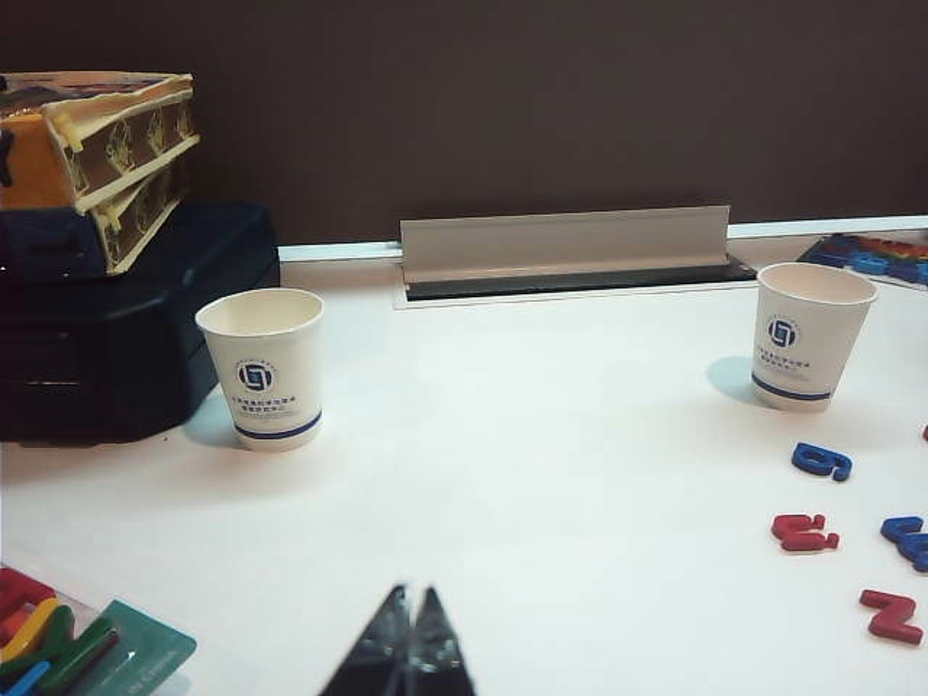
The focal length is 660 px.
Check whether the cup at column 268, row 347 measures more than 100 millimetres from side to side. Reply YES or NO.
NO

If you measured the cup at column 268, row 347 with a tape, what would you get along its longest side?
102 millimetres

